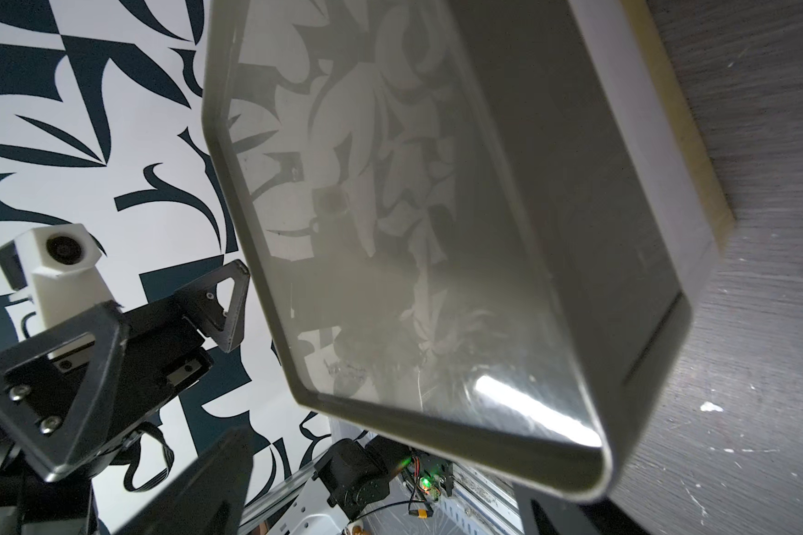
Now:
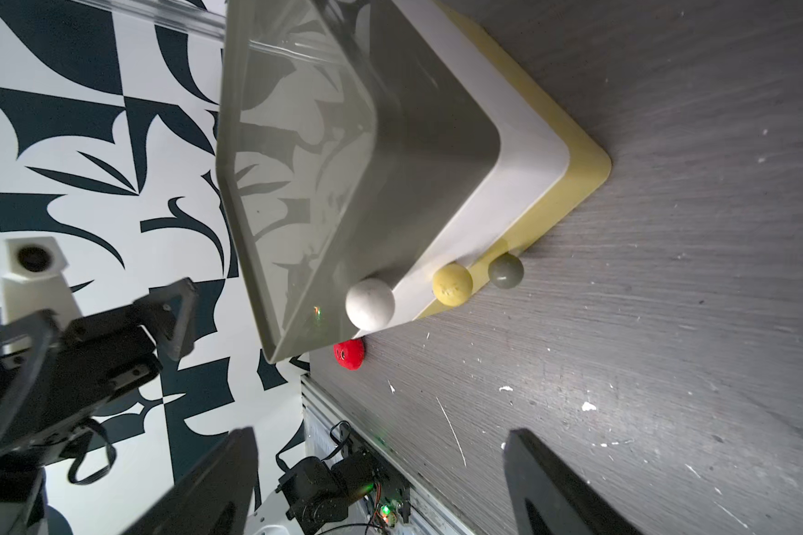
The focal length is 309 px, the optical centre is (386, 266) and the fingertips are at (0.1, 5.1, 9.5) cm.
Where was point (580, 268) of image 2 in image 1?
[725, 240]
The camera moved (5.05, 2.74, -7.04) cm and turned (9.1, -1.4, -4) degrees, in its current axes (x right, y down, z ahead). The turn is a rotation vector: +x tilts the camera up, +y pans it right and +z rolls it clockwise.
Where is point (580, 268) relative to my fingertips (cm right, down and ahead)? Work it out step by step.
In image 1: (725, 240)
Lens distortion: small
Corrected for the turn = (725, 240) rotated by (-9.1, 1.4, 4) degrees = (743, 314)
Shift in x = 743 - 580 = 163 px
Pixels from centre = 743 - 386 = 357 px
Depth = (focal length * move right - pixels from centre * move ahead) / shift = (309 * 5.05 - 357 * (-7.04)) / 163 = (1560.45 - (-2513.28)) / 163 = 4073.73 / 163 = 25.0 cm
Right of the camera = (x - centre x) * depth / focal length = (580 - 386) * 25.0 / 309 = 15.7 cm
Down from the camera = (y - centre y) * depth / focal length = (268 - 266) * 25.0 / 309 = 0.2 cm
From the fingertips = (right, down, depth) - fingertips = (15.7, 0.2, 25.0) - (0.1, 5.1, 9.5) = (15.6, -4.9, 15.5) cm
If I closed now, would that point be between the fingertips? no
